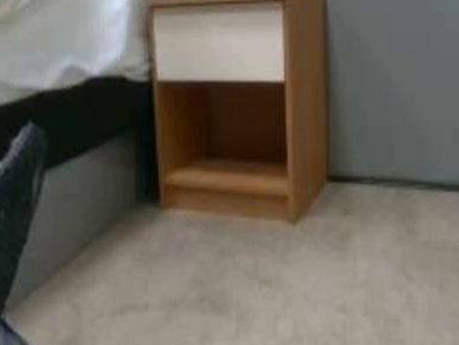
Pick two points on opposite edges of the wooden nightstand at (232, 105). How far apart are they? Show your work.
Actual size ≈ 45.1 cm
Edge pixels: (155, 108), (325, 102)
Apparent size = √((325 - 155)² + (108 - 102)²) = 170 px
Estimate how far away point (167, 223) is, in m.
1.484
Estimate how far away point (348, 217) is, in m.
1.442
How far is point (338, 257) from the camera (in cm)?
125.8
